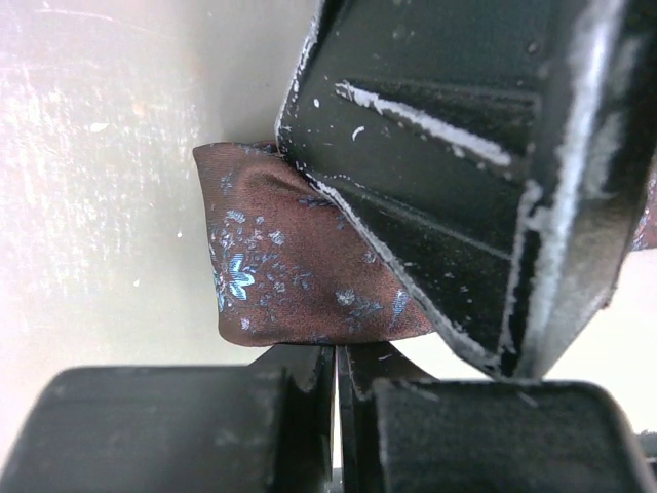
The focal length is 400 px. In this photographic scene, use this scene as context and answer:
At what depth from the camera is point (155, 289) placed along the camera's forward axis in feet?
0.455

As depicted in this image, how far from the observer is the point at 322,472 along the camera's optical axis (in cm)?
7.3

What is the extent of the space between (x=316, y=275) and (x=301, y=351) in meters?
0.020

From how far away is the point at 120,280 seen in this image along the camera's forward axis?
0.445ft

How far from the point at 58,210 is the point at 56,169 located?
1.3 cm

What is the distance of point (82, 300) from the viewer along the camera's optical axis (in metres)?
0.135

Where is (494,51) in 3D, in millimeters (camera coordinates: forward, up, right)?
(43, 21, 17)

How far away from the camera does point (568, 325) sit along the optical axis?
0.042 metres

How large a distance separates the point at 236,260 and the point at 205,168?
28 mm

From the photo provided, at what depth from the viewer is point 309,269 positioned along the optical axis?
0.327 ft

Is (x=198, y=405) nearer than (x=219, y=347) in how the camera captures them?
Yes

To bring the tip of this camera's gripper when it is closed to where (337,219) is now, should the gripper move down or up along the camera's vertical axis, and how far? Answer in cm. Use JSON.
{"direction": "up", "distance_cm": 2.6}

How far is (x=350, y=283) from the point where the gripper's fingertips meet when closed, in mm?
51

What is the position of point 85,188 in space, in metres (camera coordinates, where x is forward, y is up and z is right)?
(0.125, 0.018, -0.078)

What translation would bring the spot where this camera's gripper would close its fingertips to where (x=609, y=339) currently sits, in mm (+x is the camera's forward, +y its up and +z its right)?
(36, -24, 128)

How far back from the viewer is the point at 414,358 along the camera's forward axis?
0.169 metres

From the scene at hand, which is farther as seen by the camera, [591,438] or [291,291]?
[291,291]

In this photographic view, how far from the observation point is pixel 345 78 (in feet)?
0.224

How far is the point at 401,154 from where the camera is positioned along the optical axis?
0.200ft

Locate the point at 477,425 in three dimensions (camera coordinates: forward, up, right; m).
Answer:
(0.031, -0.014, 0.011)

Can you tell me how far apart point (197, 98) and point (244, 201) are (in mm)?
46

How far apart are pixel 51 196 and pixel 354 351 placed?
106mm

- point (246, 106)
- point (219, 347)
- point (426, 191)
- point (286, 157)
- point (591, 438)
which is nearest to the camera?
point (591, 438)

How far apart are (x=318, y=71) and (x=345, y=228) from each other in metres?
0.037

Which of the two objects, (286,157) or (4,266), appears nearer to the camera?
(286,157)

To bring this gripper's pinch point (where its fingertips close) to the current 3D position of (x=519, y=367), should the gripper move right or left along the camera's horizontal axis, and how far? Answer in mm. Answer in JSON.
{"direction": "right", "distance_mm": 19}

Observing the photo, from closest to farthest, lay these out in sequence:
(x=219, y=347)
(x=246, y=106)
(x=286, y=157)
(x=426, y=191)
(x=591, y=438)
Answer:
(x=591, y=438)
(x=426, y=191)
(x=286, y=157)
(x=246, y=106)
(x=219, y=347)
